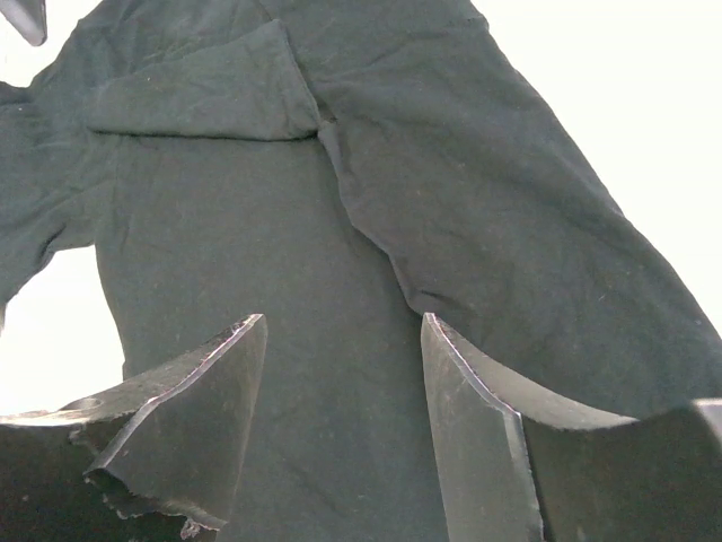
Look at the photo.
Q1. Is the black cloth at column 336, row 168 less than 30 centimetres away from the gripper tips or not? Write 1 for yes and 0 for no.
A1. 1

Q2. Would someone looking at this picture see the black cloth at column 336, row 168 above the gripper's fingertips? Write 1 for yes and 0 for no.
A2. 1

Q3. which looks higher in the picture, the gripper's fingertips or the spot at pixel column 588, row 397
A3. the gripper's fingertips

